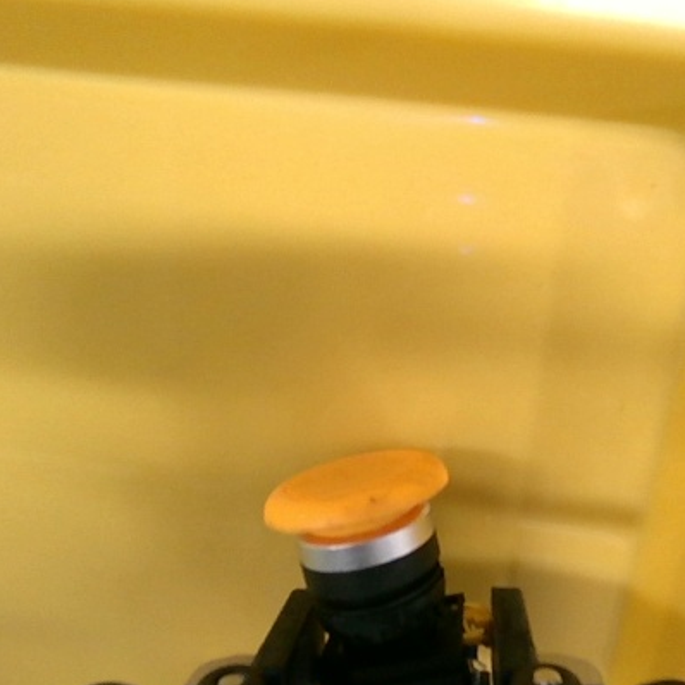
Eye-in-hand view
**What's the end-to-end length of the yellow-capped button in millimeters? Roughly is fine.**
The estimate for the length of the yellow-capped button is 39 mm.

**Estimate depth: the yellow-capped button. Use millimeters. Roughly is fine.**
The yellow-capped button is at a depth of 133 mm.

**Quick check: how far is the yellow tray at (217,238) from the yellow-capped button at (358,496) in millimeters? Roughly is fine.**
Taking depth into account, the yellow tray at (217,238) and the yellow-capped button at (358,496) are 65 mm apart.

